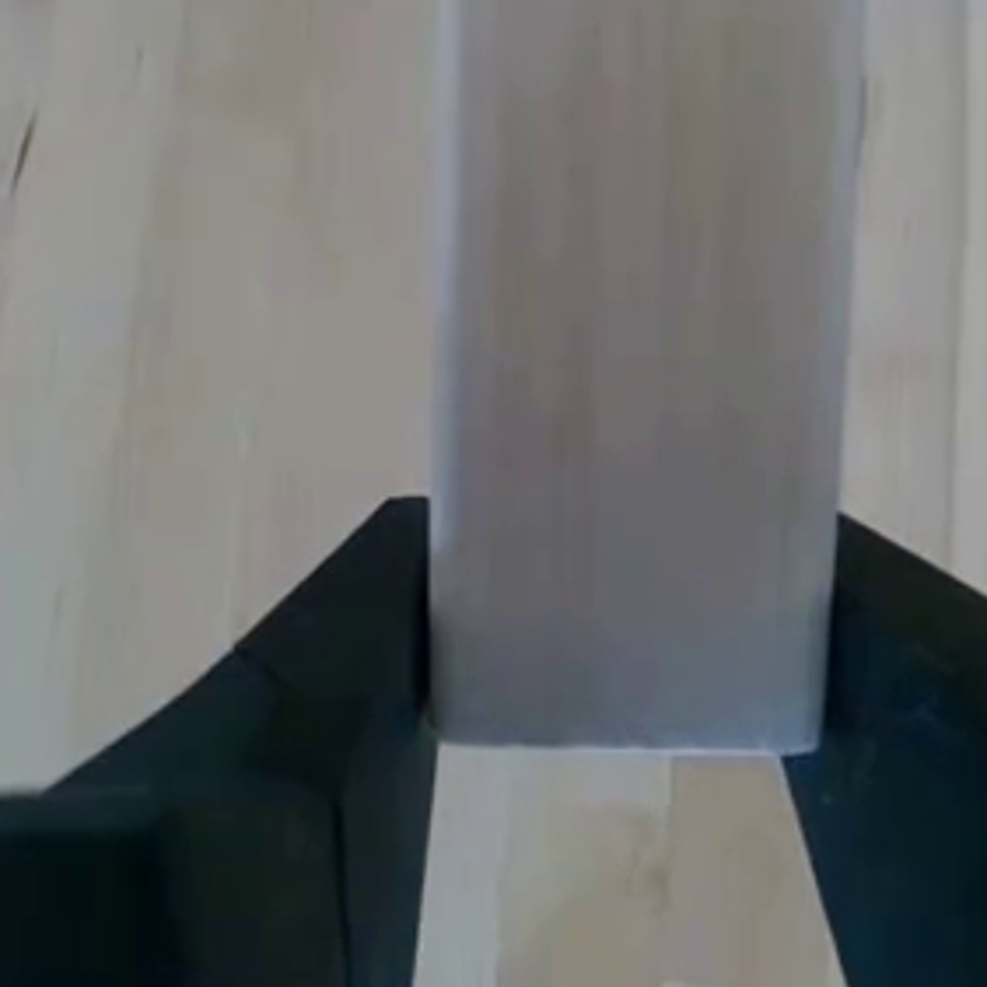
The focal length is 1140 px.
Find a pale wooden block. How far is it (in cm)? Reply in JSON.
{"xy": [652, 8], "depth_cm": 8.4}
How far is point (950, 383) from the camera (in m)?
0.36
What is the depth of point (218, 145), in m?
0.40
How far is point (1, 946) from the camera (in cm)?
3.6
